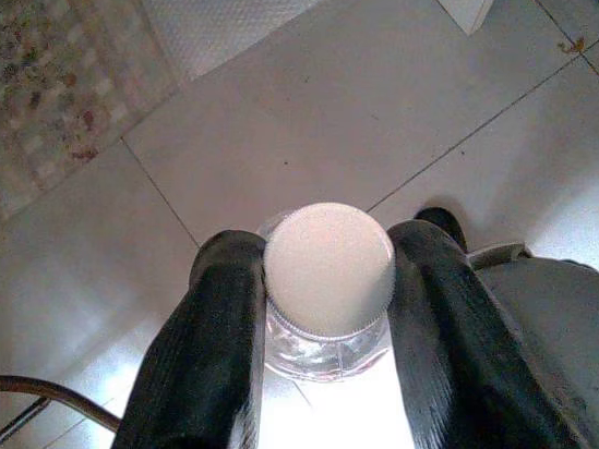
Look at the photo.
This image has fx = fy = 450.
1. How far away from the viewer does the spot at [504, 77] sit? Answer in cm.
58.3
2. Please tell me the depth of the white cap at [330, 267] as seen from the camera. Answer in cm.
8.8
3. Based on this photo, what's the distance between the white cap at [330, 267] and the spot at [504, 77]? Answer in cm.
59.7
4. In this picture, how far from the camera is the spot at [186, 111]? Answer in cm.
68.6
